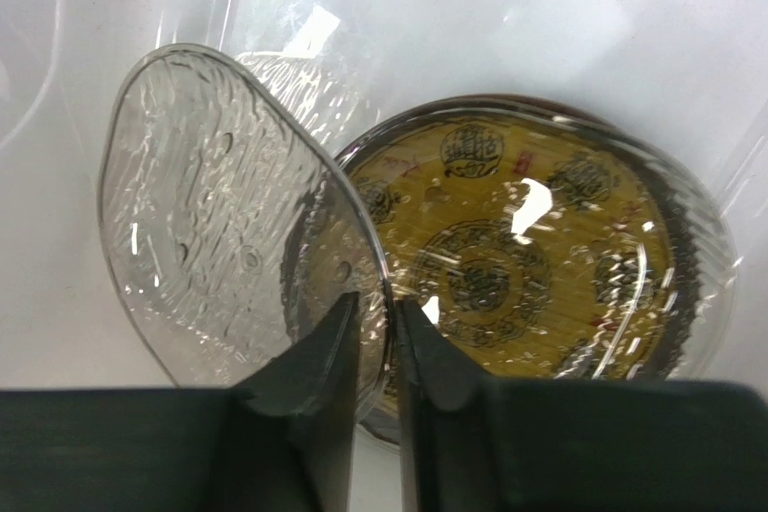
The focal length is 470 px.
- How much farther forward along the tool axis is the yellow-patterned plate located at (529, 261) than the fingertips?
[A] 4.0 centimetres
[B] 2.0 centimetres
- B
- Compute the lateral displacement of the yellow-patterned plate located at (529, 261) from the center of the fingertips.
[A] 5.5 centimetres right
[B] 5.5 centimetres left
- A
